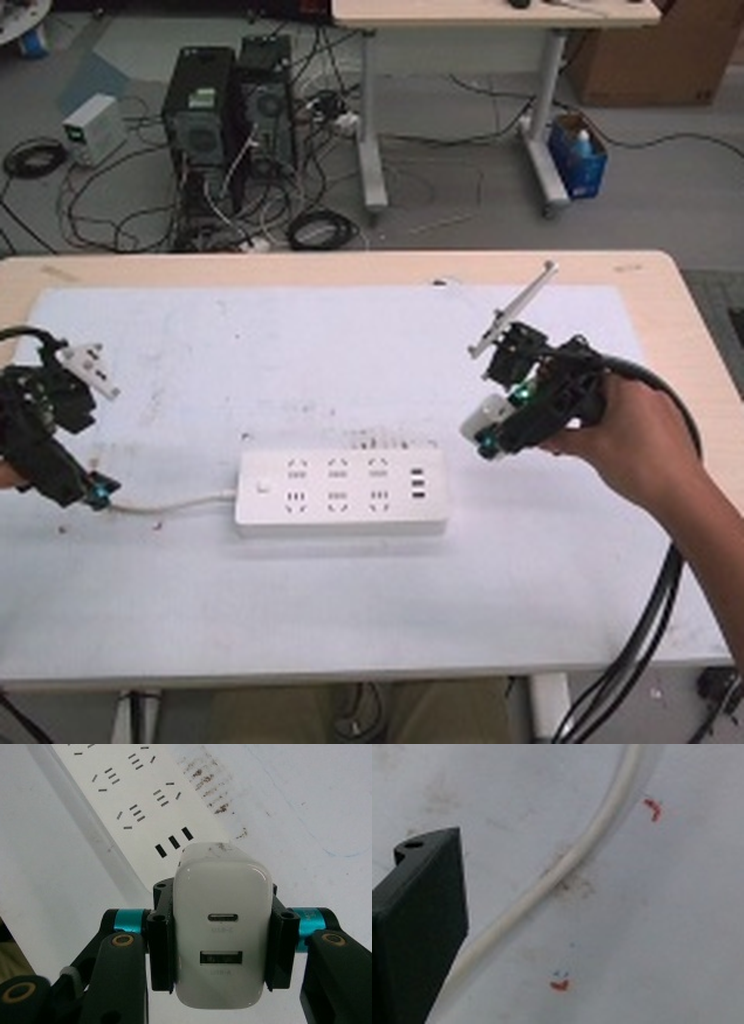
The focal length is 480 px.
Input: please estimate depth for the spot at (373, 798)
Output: Its depth is about 24.5 centimetres.
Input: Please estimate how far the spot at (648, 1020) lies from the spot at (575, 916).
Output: About 6.2 centimetres, straight-line.
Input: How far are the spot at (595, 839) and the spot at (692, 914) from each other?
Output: About 5.9 centimetres, straight-line.
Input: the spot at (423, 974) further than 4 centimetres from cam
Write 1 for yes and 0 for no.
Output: 1
